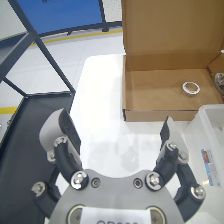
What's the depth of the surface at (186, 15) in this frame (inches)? 9.7 in
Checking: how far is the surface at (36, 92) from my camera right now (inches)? 52.7 in
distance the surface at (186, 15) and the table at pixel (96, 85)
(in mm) 327 mm
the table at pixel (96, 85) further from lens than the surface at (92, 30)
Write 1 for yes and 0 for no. 0
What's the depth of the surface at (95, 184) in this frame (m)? 0.062 m
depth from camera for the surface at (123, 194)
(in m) 0.054 m
